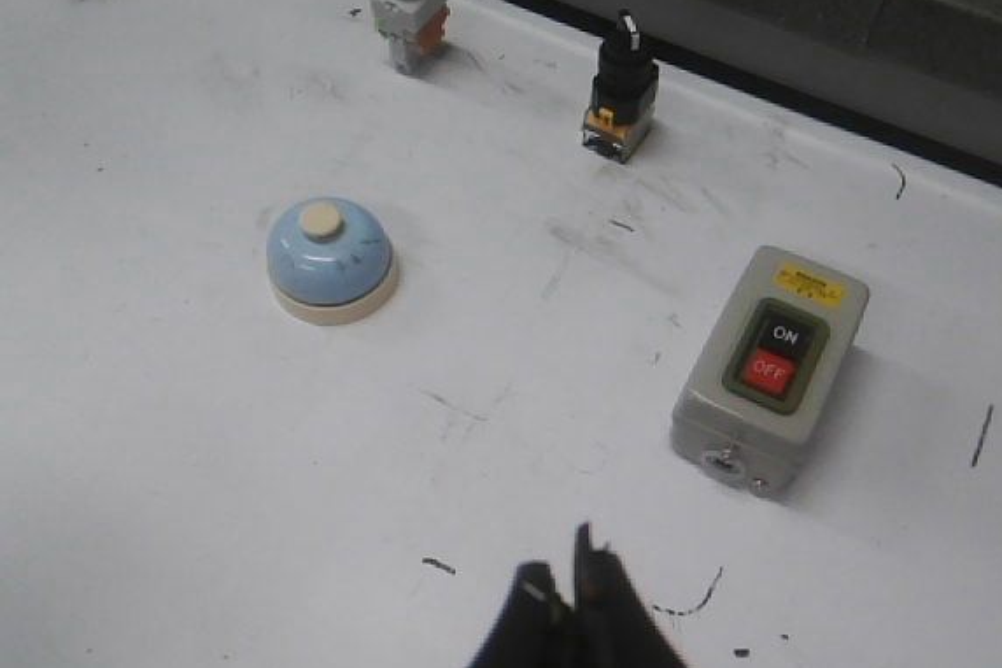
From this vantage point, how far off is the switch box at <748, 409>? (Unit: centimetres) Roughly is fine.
about 35 cm
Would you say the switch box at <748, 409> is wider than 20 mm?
yep
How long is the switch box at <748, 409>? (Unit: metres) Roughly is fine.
about 0.11 m
